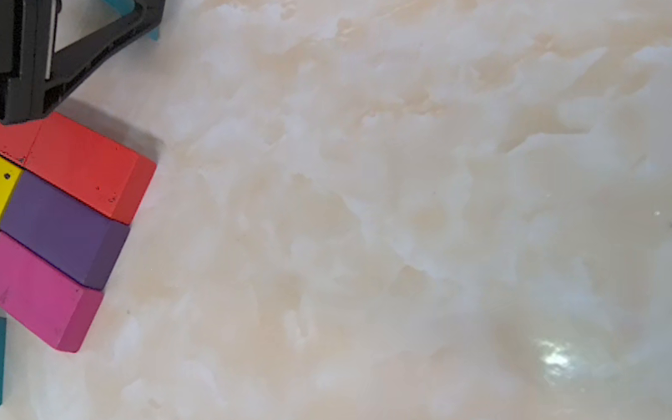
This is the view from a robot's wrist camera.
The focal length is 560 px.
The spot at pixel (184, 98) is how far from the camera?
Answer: 25.6 cm.
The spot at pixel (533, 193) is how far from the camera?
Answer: 20.9 cm.
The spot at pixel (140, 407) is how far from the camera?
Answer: 22.3 cm.
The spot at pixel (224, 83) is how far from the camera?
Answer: 25.3 cm.
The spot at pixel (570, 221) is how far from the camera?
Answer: 20.3 cm.
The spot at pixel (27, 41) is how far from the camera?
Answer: 18.3 cm.
